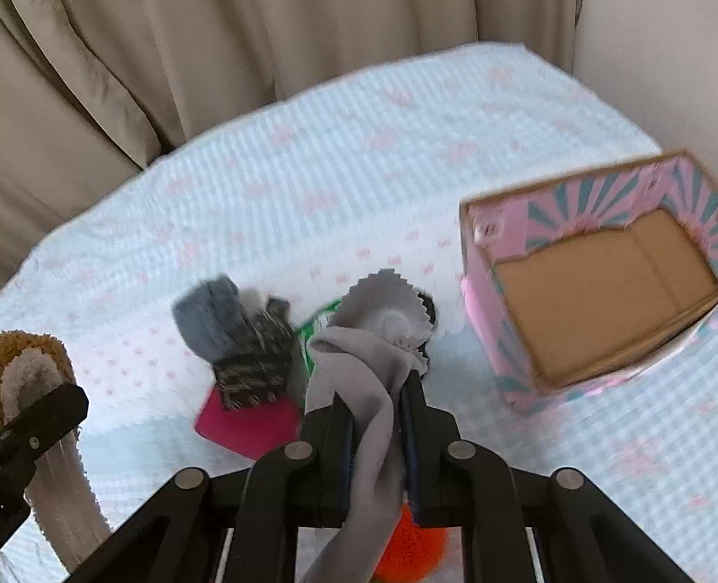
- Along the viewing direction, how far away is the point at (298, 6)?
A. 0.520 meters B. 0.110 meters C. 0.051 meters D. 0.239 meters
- A
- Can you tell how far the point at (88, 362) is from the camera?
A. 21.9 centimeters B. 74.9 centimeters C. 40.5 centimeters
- C
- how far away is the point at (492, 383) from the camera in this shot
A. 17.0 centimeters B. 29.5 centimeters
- B
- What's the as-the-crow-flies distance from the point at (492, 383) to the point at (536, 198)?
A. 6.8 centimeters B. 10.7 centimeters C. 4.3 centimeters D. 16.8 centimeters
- D
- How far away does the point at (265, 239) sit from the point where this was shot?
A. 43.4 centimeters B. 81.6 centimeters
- A
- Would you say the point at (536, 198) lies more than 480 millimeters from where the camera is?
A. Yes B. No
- B
